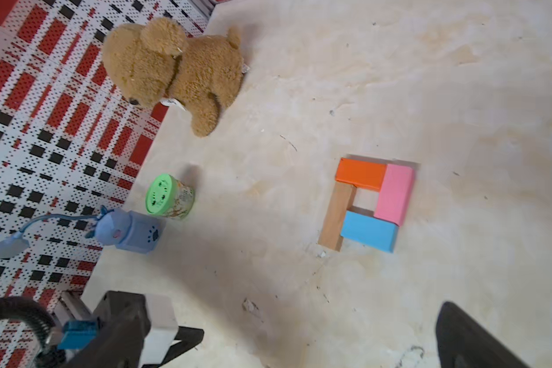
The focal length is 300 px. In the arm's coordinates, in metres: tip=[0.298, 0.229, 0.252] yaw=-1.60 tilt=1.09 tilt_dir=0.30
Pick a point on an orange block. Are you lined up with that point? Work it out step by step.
Orange block: at (361, 174)
Where the gripper would land if lowered straight down: (423, 341)
Offset right in the image ~ -0.032 m
Offset up in the image ~ 0.161 m
Image right, in the arm's axes = (cos(yaw), sin(yaw)) = (cos(-1.60), sin(-1.60)) = (-0.029, -1.000)
Image up, in the arm's axes = (-sin(yaw), cos(yaw)) = (1.000, -0.029)
Move = offset right * image right + offset up * image up = -0.032 * (-0.029, -1.000) + 0.161 * (1.000, -0.029) = (0.162, 0.027) m
Goal = tip + move = (0.298, 0.229) + (0.162, 0.027) = (0.460, 0.256) m
Length of the move = sqrt(0.162**2 + 0.027**2) = 0.164 m
Lined up (within 0.02 m)? 0.164 >= 0.02, so no
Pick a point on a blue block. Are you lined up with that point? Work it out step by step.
Blue block: at (370, 231)
Where the gripper would land if lowered straight down: (423, 341)
Offset right in the image ~ -0.031 m
Offset up in the image ~ 0.097 m
Image right, in the arm's axes = (cos(yaw), sin(yaw)) = (cos(-1.60), sin(-1.60)) = (-0.029, -1.000)
Image up, in the arm's axes = (-sin(yaw), cos(yaw)) = (1.000, -0.029)
Move = offset right * image right + offset up * image up = -0.031 * (-0.029, -1.000) + 0.097 * (1.000, -0.029) = (0.098, 0.028) m
Goal = tip + move = (0.298, 0.229) + (0.098, 0.028) = (0.396, 0.257) m
Length of the move = sqrt(0.098**2 + 0.028**2) = 0.102 m
Lined up (within 0.02 m)? 0.102 >= 0.02, so no
